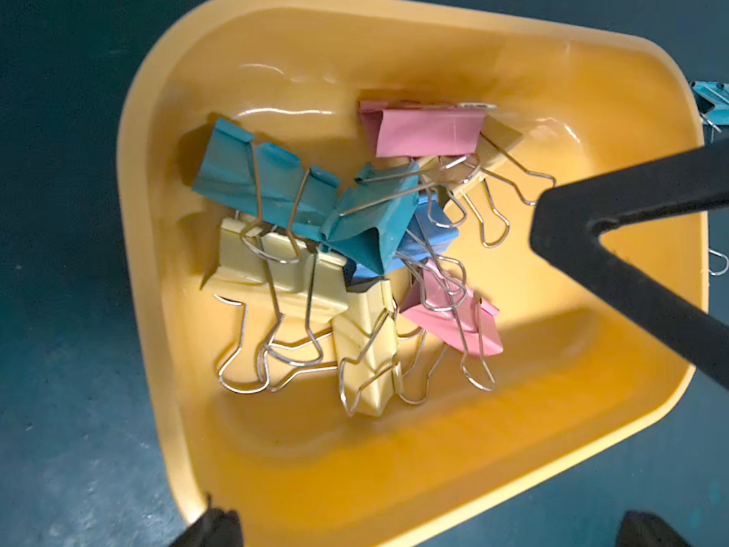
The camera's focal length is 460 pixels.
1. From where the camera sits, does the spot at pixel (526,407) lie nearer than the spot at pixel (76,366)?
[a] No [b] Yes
[a]
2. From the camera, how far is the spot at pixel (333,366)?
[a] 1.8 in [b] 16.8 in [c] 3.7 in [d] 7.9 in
[d]
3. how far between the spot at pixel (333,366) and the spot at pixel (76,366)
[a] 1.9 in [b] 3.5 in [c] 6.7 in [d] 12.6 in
[b]
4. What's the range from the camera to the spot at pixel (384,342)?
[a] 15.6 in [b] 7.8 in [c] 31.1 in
[b]
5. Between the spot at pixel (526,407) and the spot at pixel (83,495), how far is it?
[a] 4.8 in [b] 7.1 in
[b]
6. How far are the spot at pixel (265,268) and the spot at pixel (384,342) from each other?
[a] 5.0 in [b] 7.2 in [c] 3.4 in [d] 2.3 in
[d]
